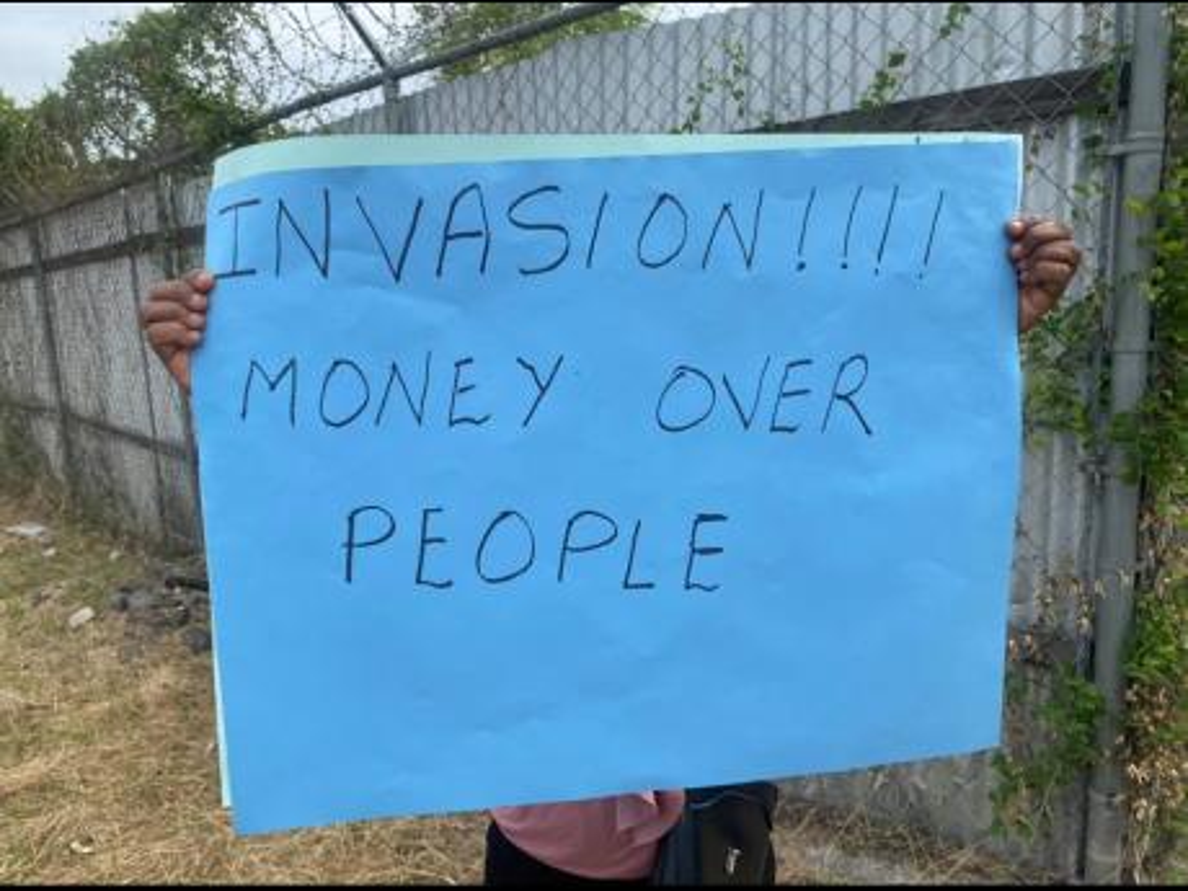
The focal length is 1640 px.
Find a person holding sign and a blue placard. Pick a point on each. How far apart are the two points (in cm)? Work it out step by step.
Person holding sign: at (644, 814), depth ≈ 153.3 cm
Blue placard: at (605, 471), depth ≈ 141.1 cm
Gap across the image ≈ 32.4 cm
Depth gap = 153.3 - 141.1 = 12.2 cm
Distance = √(gap across the image² + depth gap²) = √(32.4² + 12.2²) = 34.6 cm
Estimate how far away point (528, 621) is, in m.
1.409
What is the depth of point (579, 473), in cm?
140.7
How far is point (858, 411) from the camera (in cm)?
143.4
